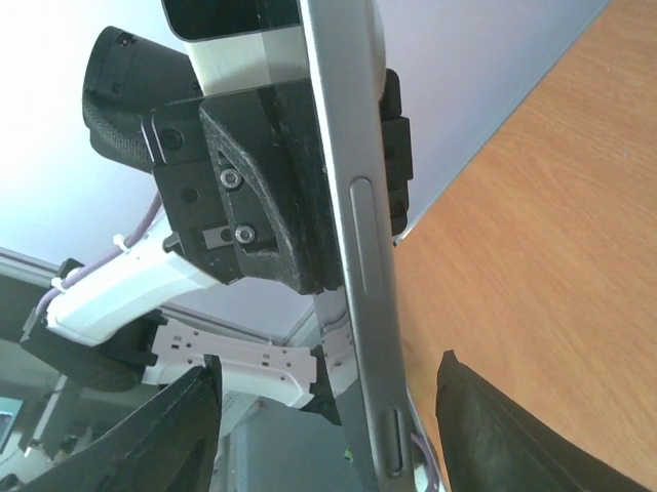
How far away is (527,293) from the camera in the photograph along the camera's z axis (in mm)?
475

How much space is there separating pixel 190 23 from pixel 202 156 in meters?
0.04

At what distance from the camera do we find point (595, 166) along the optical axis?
46.4 centimetres

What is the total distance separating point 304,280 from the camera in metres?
0.09

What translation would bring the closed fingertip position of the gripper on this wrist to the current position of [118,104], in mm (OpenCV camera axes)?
(-104, -104, 105)

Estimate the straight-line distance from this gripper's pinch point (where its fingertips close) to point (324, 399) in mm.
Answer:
424

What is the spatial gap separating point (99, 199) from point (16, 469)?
11.097ft

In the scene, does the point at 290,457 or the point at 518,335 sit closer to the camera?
the point at 518,335

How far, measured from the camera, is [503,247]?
20.85 inches

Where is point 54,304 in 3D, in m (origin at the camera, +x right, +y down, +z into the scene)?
(-0.245, 0.056, 0.361)

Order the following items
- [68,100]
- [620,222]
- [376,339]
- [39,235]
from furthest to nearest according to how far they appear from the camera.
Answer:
[39,235], [68,100], [620,222], [376,339]

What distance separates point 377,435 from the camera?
0.07m

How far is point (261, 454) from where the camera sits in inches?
32.82

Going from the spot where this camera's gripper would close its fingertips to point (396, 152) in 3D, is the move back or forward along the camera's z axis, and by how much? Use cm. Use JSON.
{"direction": "forward", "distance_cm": 7.8}

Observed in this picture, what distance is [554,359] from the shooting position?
41.9 centimetres

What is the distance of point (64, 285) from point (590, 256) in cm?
52.8

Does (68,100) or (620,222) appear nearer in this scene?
(620,222)

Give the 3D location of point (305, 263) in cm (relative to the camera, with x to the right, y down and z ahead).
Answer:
(-0.4, 0.5, 8.8)

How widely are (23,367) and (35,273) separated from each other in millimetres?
3116

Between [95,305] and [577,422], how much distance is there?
0.45 metres

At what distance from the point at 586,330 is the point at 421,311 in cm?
23.9

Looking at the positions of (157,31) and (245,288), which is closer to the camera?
(157,31)

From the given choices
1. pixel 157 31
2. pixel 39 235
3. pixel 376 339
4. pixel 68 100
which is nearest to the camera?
pixel 376 339

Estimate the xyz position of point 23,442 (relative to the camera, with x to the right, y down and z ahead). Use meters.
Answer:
(-2.219, 1.463, 2.932)

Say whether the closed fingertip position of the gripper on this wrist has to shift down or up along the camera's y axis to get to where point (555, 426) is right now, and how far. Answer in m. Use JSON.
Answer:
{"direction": "down", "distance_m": 0.147}

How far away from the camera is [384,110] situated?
0.17 meters

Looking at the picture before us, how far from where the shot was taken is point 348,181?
2.17 inches
